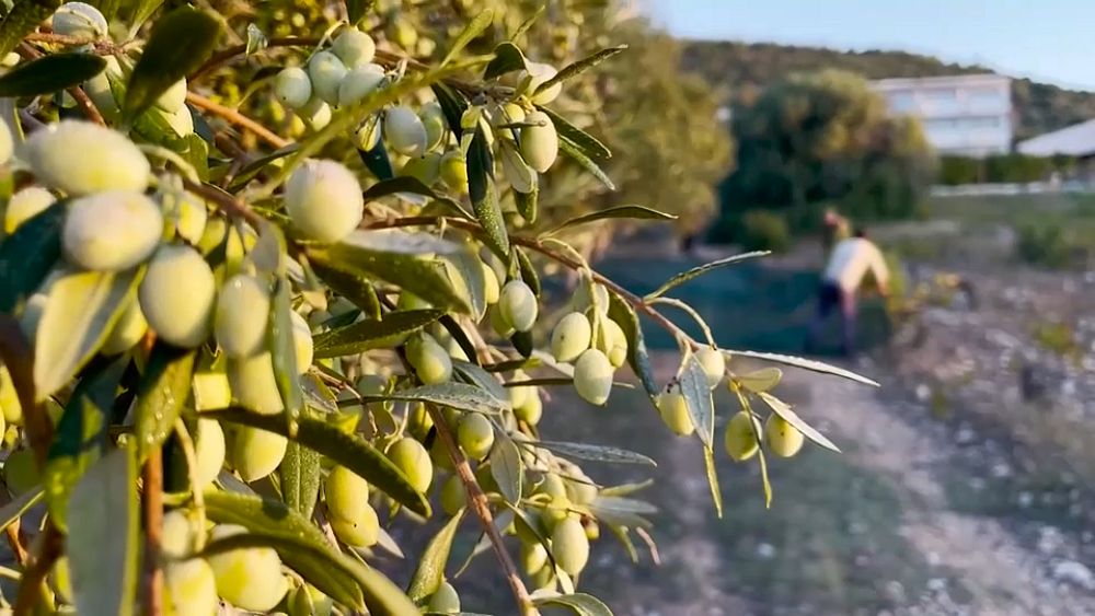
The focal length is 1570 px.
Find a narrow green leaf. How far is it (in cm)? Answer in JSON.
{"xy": [337, 453], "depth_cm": 34.2}
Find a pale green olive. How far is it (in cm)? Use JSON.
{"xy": [179, 295], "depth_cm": 32.9}
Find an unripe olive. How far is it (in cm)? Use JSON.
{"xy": [87, 159], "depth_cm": 32.8}
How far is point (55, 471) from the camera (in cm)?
33.1
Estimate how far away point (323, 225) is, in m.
0.333
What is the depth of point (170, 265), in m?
0.329
